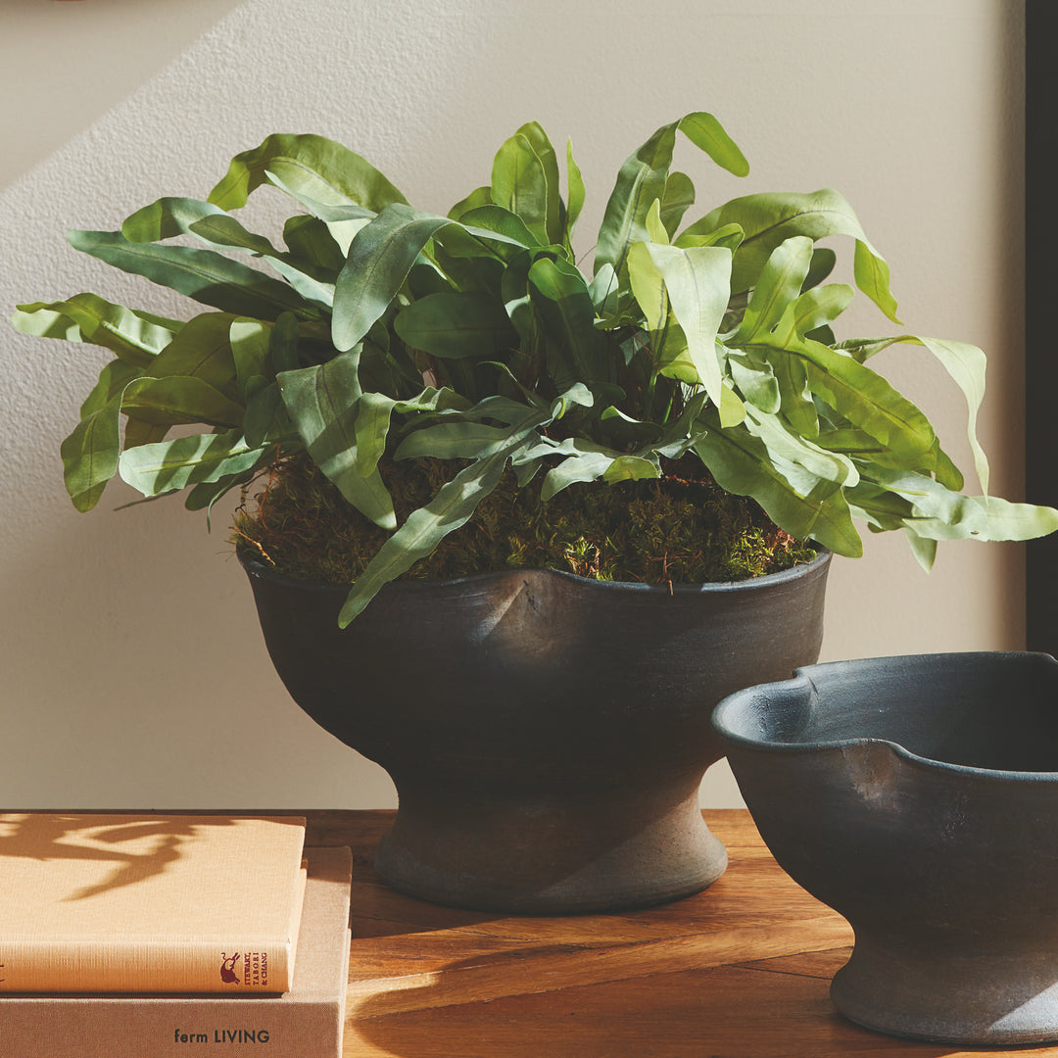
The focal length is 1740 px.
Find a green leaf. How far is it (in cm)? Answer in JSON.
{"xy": [197, 274], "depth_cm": 91.0}
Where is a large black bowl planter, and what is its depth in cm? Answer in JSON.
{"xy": [540, 719], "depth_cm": 87.9}
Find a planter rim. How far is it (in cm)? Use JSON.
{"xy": [553, 572], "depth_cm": 86.4}
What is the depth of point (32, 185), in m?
1.165
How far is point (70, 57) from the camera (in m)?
1.155
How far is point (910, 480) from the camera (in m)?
0.898
